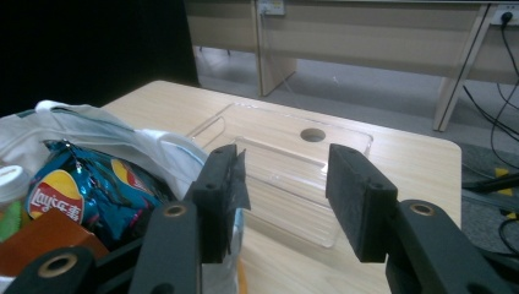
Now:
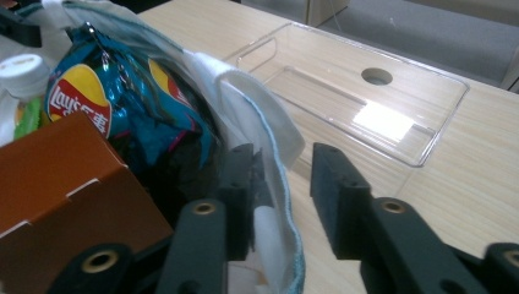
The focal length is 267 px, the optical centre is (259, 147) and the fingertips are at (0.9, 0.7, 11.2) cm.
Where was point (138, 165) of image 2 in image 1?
[107, 241]
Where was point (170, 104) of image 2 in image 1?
[129, 192]
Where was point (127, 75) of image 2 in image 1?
[95, 177]
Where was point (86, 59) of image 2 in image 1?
[62, 165]
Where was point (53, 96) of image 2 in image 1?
[33, 197]
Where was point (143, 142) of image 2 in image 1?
[109, 222]
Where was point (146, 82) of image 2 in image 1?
[109, 179]
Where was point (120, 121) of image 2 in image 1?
[91, 209]
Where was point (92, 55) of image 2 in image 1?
[68, 162]
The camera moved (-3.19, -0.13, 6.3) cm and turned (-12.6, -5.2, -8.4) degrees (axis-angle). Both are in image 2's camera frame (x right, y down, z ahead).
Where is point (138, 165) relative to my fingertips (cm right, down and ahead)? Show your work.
Match in image 1: (107, 241)
Lens distortion: small
With the camera's turn undone = (107, 241) rotated by (12.6, 5.2, 8.4) degrees = (136, 157)
Disparity in y = 157 - 165 = -8 px, too small to triangulate
Depth by eye ~ 17.6 cm
Right of the camera = (x - centre x) * depth / focal length = (138 - 259) * 17.6 / 267 = -8.0 cm
Down from the camera = (y - centre y) * depth / focal length = (165 - 147) * 17.6 / 267 = 1.2 cm
From the fingertips = (right, down, depth) - fingertips = (-8.0, 1.2, 17.6) - (0.9, 0.7, 11.2) = (-8.9, 0.5, 6.4) cm
Is that point where the fingertips would close? no
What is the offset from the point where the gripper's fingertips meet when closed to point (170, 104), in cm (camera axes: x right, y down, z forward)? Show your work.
Match in image 1: (129, 192)
Lens distortion: small, but the parallax is too slight for a reliable depth
Depth by eye ~ 17.4 cm
Right of the camera = (x - centre x) * depth / focal length = (170 - 259) * 17.4 / 267 = -5.8 cm
Down from the camera = (y - centre y) * depth / focal length = (104 - 147) * 17.4 / 267 = -2.8 cm
From the fingertips = (right, down, depth) - fingertips = (-5.8, -2.8, 17.4) - (0.9, 0.7, 11.2) = (-6.7, -3.5, 6.2) cm
Is that point where the fingertips would close? no
